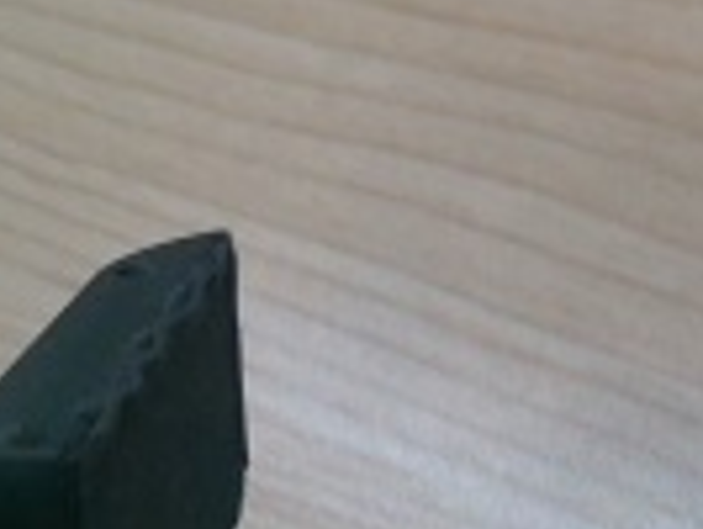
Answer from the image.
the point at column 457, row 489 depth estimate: 134 millimeters
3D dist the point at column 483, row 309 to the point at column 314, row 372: 23 millimeters
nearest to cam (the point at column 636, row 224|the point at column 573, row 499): the point at column 573, row 499
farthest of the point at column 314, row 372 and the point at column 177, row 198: the point at column 177, row 198
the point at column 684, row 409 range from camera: 131 millimeters
